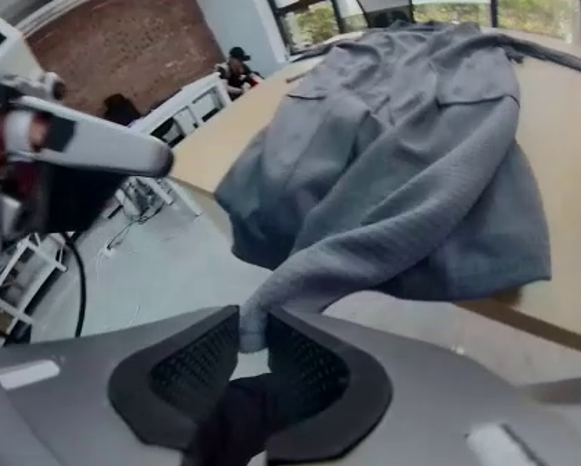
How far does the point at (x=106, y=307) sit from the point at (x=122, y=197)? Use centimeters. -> 110
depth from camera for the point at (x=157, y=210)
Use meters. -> 1.78
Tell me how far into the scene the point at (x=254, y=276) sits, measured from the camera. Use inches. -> 43
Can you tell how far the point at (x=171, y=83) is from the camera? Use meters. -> 2.25
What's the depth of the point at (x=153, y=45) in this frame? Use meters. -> 1.78
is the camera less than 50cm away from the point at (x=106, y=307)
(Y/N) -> N
